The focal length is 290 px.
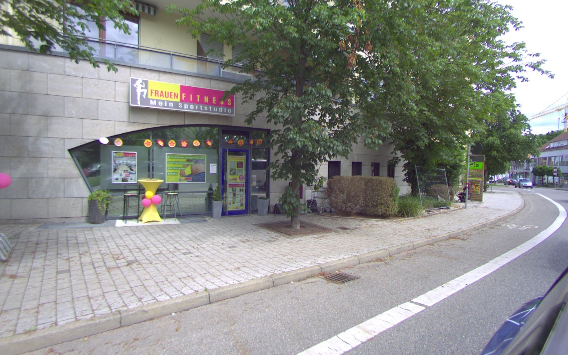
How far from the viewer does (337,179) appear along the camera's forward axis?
406 inches

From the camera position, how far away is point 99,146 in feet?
26.5

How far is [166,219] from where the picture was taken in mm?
8501

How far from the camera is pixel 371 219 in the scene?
978 centimetres

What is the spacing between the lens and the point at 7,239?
5.81 meters

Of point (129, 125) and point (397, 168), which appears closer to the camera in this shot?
point (129, 125)

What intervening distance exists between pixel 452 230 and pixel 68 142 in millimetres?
10709

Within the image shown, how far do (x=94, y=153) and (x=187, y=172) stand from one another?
249 cm

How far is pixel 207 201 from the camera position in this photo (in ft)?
31.6

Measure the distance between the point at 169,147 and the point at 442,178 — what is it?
15141mm

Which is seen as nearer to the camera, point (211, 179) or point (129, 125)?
point (129, 125)

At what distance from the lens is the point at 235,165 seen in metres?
9.89

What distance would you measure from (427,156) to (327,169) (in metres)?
4.64

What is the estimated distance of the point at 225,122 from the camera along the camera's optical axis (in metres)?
9.48

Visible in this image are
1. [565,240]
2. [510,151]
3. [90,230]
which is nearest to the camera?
[90,230]

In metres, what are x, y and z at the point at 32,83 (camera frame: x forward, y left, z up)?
(7.33, 6.20, 2.18)

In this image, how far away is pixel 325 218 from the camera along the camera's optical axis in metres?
9.70

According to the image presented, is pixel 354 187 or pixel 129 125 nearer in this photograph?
pixel 129 125

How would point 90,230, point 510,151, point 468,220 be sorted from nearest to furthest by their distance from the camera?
point 90,230 → point 468,220 → point 510,151

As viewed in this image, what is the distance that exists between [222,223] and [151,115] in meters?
3.63

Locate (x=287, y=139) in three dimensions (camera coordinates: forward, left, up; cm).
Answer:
(700, -17, 80)

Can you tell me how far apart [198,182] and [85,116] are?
11.4 ft

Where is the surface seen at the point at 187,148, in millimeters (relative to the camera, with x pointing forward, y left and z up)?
(9125, 2881, 774)
